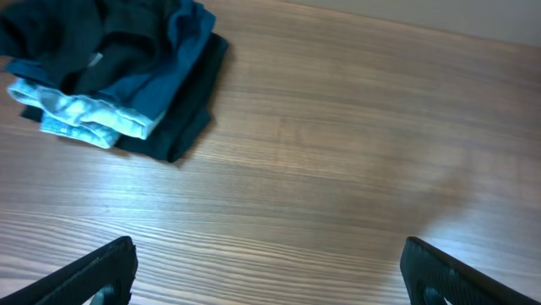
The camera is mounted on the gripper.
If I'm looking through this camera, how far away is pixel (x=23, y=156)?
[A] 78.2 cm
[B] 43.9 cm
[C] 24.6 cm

[B]

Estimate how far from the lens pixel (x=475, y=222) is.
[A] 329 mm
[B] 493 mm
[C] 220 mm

[B]

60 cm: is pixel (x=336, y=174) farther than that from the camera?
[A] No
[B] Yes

[A]

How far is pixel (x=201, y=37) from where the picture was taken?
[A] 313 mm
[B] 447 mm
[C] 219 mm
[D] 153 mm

[B]

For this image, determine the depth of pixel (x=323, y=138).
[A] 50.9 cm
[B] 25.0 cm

[A]

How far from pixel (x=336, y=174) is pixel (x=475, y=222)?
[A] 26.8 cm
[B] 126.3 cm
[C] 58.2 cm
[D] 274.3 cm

[A]

